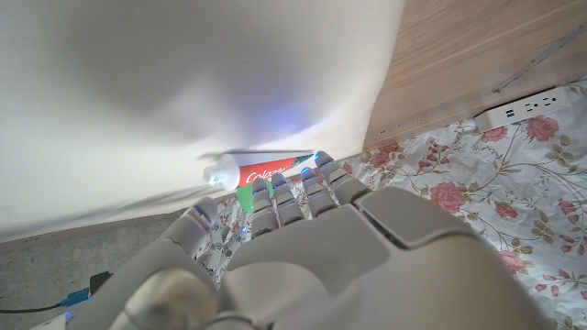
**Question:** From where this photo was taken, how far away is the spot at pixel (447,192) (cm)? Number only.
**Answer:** 56.2

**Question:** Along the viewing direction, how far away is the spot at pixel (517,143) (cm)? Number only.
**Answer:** 52.8

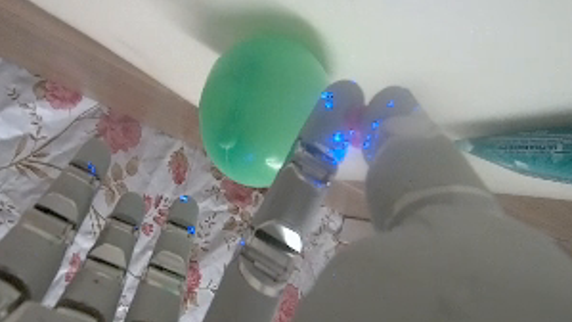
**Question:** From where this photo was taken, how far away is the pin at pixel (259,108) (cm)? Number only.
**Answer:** 21.4

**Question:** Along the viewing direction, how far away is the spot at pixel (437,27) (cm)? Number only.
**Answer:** 20.6

